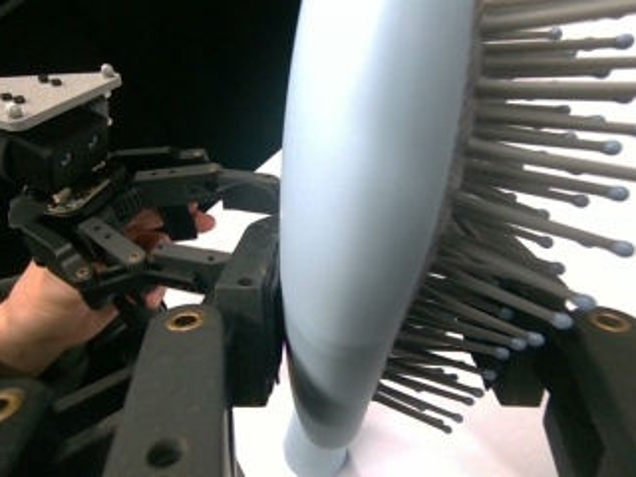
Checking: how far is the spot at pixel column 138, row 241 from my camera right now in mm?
The distance from the camera to the spot at pixel column 138, row 241 is 275 millimeters.
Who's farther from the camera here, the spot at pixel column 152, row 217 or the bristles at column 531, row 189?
As for the spot at pixel column 152, row 217 and the bristles at column 531, row 189, the farther away is the spot at pixel column 152, row 217.
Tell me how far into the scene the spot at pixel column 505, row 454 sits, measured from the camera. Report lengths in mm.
Along the camera's viewing axis, the spot at pixel column 505, row 454 is 172 millimeters out.
